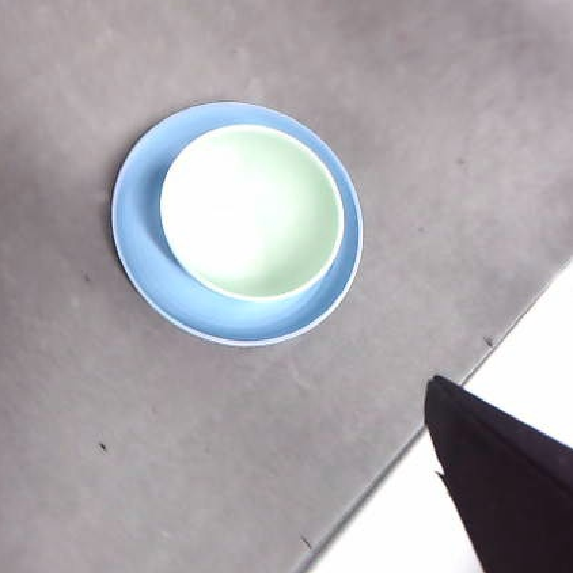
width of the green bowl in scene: 0.136 m
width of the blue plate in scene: 0.204 m
